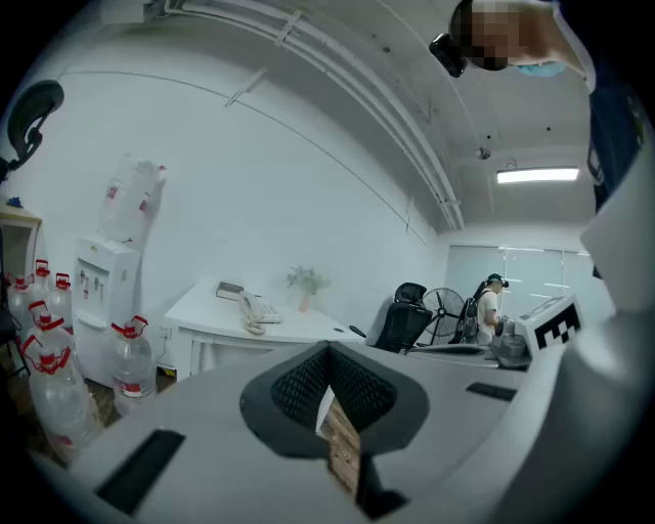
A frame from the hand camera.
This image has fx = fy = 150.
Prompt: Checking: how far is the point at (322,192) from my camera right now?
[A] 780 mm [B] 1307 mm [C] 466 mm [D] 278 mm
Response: [B]

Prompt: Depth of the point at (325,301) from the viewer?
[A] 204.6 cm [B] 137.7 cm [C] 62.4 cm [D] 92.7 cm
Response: [B]

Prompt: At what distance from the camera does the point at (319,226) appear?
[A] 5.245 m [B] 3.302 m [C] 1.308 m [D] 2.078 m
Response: [C]

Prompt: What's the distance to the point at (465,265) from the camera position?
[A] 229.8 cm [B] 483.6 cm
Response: [A]

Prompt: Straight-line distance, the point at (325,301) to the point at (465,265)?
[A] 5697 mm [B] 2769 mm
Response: [B]

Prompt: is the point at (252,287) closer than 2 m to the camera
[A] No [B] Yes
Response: [B]

